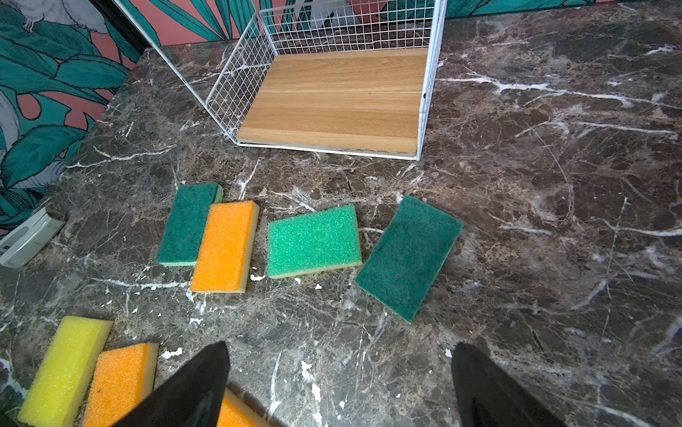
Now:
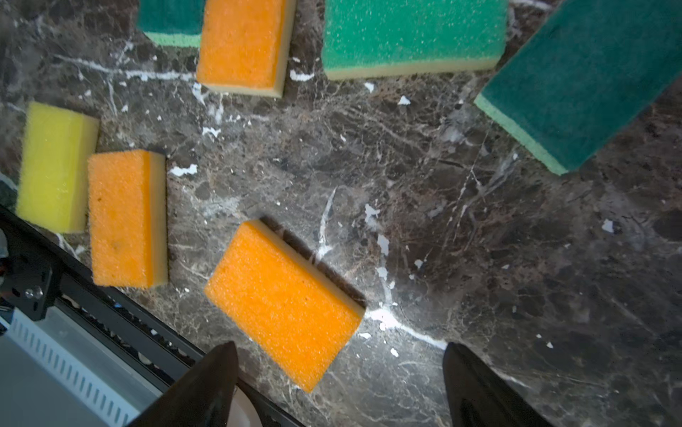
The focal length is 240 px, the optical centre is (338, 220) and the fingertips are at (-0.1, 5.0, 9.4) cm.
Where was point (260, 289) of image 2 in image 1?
out of view
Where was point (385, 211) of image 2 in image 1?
[315, 364]
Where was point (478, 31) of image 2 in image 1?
[345, 251]
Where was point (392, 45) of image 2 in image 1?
[304, 261]
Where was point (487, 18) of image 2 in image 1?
[349, 245]
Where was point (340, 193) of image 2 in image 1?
[284, 355]
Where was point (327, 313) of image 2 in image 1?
out of view
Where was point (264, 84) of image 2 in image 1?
[232, 289]
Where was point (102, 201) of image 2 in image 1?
[101, 392]
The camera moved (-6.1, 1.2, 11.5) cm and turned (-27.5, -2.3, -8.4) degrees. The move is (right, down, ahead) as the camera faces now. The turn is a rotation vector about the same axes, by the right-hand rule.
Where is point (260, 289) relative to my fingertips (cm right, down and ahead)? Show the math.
Same point in image 1: out of view, so can't triangulate
Depth ≈ 18.6 cm
Right of the camera ≈ -6.0 cm
Down from the camera ≈ 5.0 cm
From the fingertips = (right, down, depth) - fingertips = (-6.0, 5.0, 18.6) - (-0.1, 5.0, 9.4) = (-5.9, 0.0, 9.2) cm
Between the fingers? no
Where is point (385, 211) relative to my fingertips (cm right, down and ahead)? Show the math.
Same point in image 1: (315, 364)
Lens distortion: small
Without the rotation = (315, 364) rotated by (27.5, 2.3, 8.4) degrees = (317, 231)
Shift in x = 317 - 385 = -68 px
Pixels from centre = 317 - 338 = -21 px
Depth = (focal length · move right - pixels from centre · move ahead) / shift = (240 · (-6.1) - (-21) · 11.5) / (-68) = (-1464 - (-241.5)) / (-68) = -1222.5 / (-68) = 18.0 cm
Right of the camera = (x - centre x) · depth / focal length = (385 - 338) · 18.0 / 240 = 3.5 cm
Down from the camera = (y - centre y) · depth / focal length = (211 - 220) · 18.0 / 240 = -0.7 cm
From the fingertips = (right, down, depth) - fingertips = (3.5, -0.7, 18.0) - (-0.1, 5.0, 9.4) = (3.6, -5.7, 8.6) cm
Between the fingers? no
